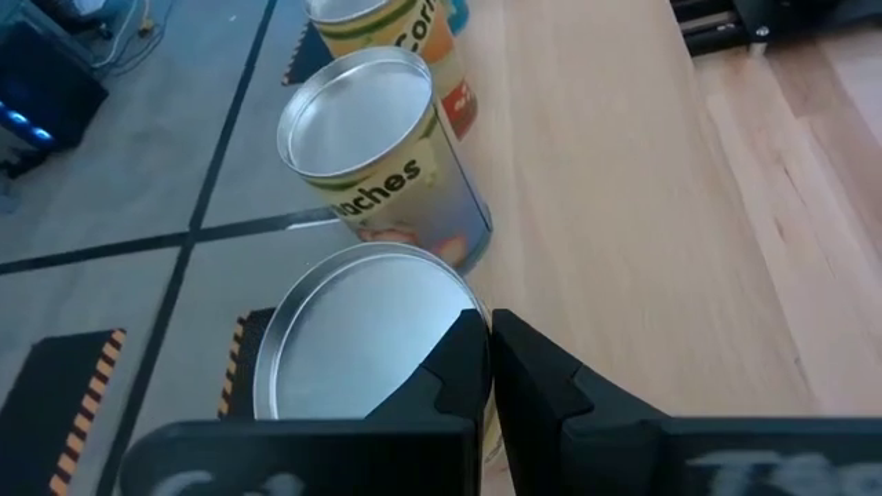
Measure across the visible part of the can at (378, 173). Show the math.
Real span ≈ 5.1 cm
Edge pixels: (325, 197), (450, 143)
Span in pixels = √((450 − 325)² + (197 − 143)²) = 136 px
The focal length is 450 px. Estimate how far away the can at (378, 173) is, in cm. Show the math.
Distance = focal length × real span ÷ span in pixels = 450 × 5.1 ÷ 136 = 16.9 cm
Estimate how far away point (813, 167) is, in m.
0.343
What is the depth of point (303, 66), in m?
2.104
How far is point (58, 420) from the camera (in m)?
1.550
